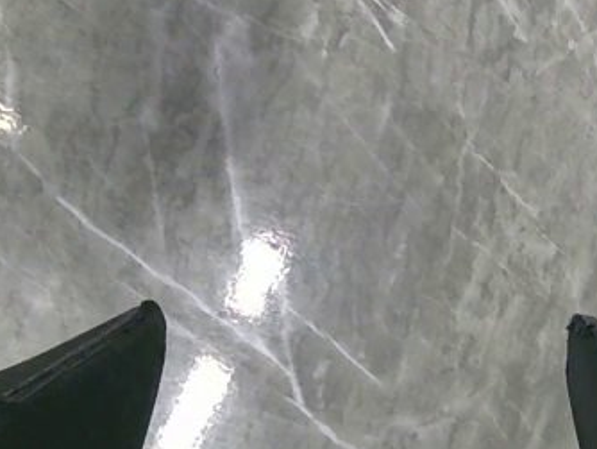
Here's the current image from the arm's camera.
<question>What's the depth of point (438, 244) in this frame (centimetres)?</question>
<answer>about 30.2 centimetres</answer>
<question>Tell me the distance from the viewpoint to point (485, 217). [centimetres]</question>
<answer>about 30.7 centimetres</answer>
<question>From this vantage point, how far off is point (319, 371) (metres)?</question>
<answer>about 0.295 metres</answer>
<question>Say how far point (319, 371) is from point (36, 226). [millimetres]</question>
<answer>about 123 millimetres</answer>
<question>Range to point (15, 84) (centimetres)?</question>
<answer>about 24.6 centimetres</answer>
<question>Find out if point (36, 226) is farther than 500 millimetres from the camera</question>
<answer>no</answer>
